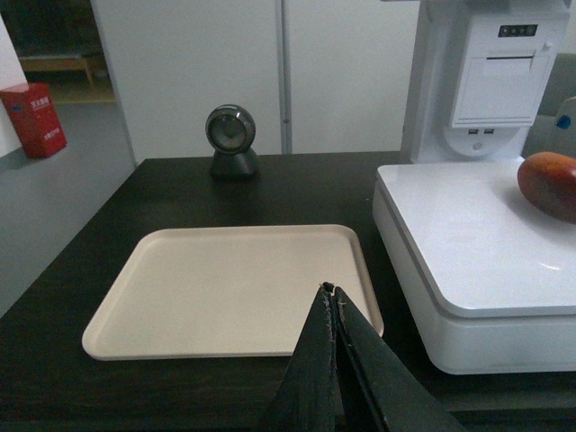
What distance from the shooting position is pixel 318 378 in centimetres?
6.8

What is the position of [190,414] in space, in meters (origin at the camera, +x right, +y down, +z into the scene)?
(-0.092, 0.164, 0.309)

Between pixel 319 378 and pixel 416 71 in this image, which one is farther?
pixel 416 71

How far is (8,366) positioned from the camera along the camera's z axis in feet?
1.16

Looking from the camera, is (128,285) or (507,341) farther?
(128,285)

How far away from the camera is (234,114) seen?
0.66 m

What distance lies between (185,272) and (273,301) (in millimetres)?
129

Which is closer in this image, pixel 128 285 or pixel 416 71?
pixel 128 285

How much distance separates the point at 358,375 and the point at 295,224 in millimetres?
488

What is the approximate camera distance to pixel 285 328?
0.38 meters

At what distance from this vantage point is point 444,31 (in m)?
0.50

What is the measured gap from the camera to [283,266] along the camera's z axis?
18.36 inches

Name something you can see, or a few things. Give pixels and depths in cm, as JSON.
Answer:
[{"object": "beige tray", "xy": [181, 288], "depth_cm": 43.8}]

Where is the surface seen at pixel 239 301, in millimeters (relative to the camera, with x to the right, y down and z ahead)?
(-66, 89, 418)

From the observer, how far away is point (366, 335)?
0.08 m

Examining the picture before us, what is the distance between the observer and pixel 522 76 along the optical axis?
493mm

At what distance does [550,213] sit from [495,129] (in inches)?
8.94

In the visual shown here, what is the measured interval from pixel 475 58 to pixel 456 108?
66mm
